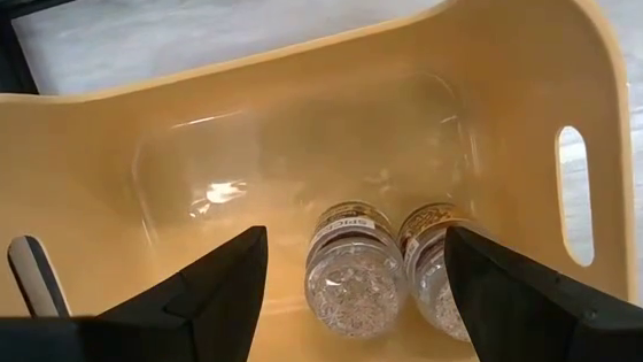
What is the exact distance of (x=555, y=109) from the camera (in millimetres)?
116

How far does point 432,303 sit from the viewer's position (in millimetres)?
136

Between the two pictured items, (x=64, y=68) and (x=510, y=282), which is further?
(x=64, y=68)

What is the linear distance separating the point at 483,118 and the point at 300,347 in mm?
135

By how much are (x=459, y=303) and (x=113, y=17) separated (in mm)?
191

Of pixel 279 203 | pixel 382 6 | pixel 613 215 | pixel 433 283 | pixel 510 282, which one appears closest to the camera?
pixel 510 282

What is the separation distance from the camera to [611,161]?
100 mm

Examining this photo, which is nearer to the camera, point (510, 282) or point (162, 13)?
point (510, 282)

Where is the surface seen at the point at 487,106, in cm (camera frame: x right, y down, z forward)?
(7.2, -3.3, 16.0)

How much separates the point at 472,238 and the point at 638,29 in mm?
144

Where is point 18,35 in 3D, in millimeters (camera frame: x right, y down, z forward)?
(-147, -71, 181)

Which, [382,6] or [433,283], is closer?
[433,283]

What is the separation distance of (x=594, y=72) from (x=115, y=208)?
0.648 feet

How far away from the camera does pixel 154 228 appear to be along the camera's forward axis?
0.194 metres

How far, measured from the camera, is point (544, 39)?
0.104m

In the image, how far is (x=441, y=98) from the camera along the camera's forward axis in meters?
0.170

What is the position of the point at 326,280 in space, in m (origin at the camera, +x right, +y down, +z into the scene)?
(0.002, 0.037, 0.138)

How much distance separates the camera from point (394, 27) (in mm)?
121

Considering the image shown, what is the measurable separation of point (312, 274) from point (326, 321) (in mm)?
18

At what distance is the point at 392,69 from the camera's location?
0.541ft

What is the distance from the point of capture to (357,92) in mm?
170

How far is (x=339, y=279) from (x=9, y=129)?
0.126m

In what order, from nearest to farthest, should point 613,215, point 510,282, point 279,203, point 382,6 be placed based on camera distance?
1. point 510,282
2. point 613,215
3. point 382,6
4. point 279,203
